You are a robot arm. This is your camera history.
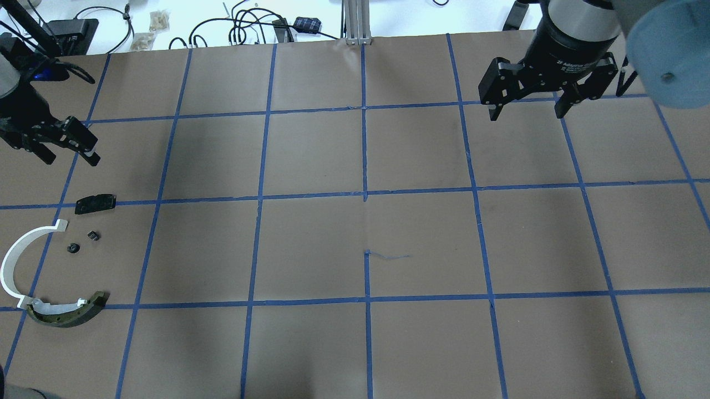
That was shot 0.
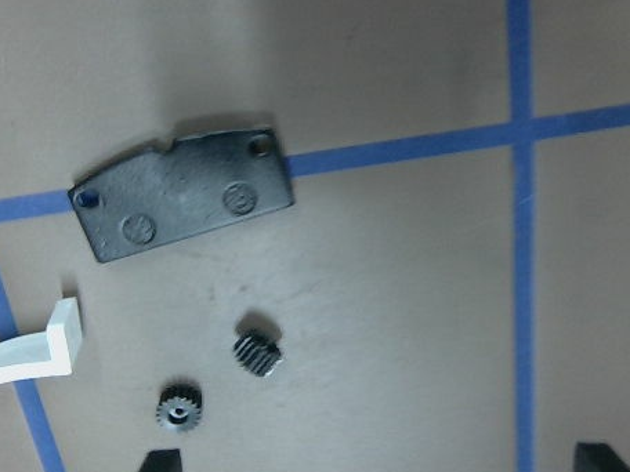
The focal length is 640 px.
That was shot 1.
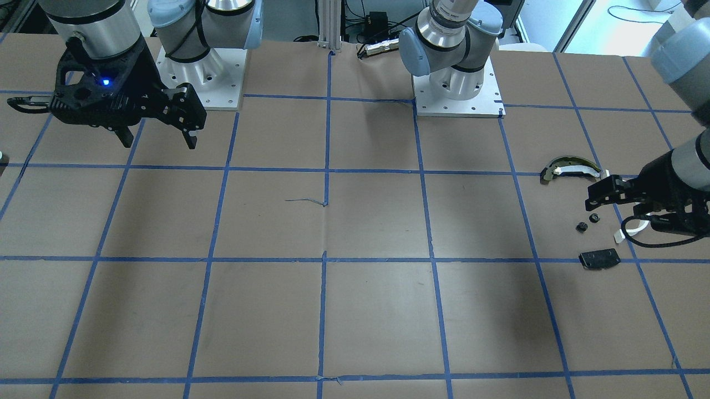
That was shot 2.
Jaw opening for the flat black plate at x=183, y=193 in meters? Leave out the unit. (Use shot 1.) 0.041
